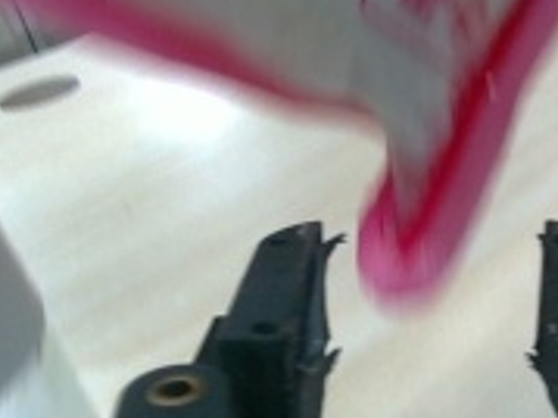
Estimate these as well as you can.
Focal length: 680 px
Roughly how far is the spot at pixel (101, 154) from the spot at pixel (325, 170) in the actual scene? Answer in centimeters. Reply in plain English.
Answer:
~11 cm
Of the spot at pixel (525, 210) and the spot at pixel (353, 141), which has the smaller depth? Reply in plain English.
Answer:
Should be the spot at pixel (525, 210).
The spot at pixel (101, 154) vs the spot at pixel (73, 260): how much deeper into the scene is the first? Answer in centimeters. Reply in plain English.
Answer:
Depth difference is 7 cm.
